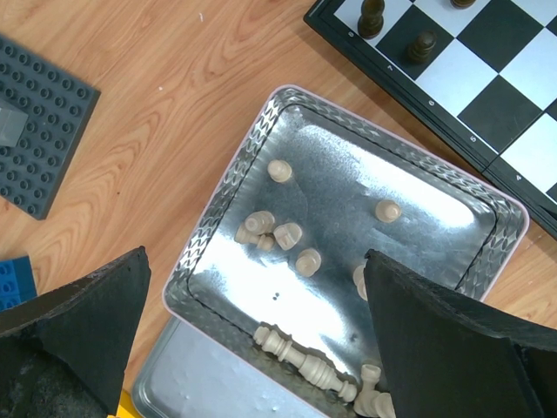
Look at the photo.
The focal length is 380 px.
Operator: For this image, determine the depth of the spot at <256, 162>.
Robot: 28.8 cm
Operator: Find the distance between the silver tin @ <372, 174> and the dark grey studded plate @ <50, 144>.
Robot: 27.0 cm
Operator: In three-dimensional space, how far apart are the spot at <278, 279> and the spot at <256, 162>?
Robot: 9.1 cm
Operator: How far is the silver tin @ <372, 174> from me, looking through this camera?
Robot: 27.4 cm
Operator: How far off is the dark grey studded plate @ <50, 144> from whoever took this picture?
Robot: 31.6 cm
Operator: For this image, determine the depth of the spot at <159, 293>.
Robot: 32.0 cm
